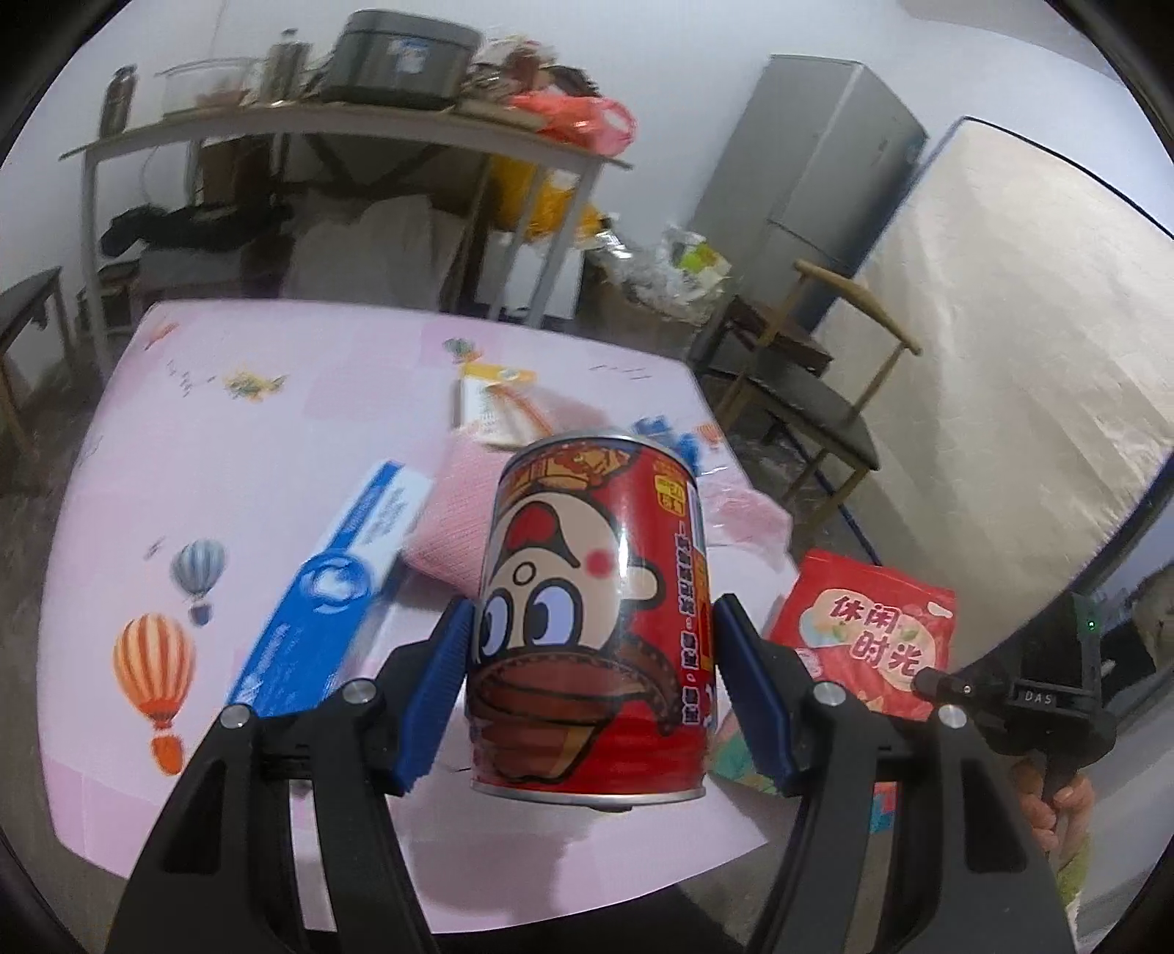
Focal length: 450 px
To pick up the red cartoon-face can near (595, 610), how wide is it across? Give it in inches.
~2.1 in.
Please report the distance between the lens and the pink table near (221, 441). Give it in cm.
~26.8 cm.
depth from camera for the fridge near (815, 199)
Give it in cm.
~132.8 cm.
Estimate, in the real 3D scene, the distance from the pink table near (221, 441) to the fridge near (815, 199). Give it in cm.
~193.9 cm.
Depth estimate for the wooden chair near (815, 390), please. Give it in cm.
~107.4 cm.
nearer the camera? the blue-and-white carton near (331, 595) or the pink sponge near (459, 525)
The blue-and-white carton.
